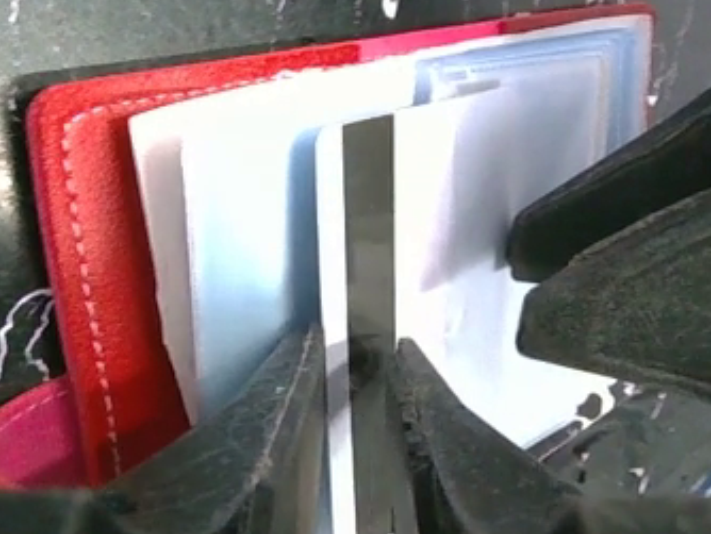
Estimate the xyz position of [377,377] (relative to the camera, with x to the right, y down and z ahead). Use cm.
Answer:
(0.4, 2.1, 15.7)

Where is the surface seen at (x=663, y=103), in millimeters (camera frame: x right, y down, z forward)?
(88, -47, 235)

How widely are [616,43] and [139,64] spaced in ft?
0.391

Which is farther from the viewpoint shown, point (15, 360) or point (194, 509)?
point (15, 360)

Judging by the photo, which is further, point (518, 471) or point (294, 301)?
point (294, 301)

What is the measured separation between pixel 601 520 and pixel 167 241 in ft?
0.317

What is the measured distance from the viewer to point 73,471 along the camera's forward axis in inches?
4.96

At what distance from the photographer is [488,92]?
161 millimetres

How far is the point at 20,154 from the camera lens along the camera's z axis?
0.361ft

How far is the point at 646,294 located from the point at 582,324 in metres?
0.011

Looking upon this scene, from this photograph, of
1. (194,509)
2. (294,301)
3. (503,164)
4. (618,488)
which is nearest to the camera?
(194,509)

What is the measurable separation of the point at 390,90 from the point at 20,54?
0.206ft

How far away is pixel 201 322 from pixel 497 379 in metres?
0.085

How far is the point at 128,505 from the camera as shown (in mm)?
76

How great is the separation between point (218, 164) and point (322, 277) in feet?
0.093

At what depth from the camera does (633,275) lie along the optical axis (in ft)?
0.440

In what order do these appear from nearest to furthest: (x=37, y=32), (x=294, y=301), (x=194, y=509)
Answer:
(x=194, y=509), (x=37, y=32), (x=294, y=301)

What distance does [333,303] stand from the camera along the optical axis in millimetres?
143

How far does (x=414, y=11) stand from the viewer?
0.508ft

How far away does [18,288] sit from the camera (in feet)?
0.376

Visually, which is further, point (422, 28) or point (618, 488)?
point (618, 488)

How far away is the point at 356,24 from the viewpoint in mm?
146

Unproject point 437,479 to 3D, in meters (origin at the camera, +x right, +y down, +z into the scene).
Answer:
(0.008, 0.021, 0.084)
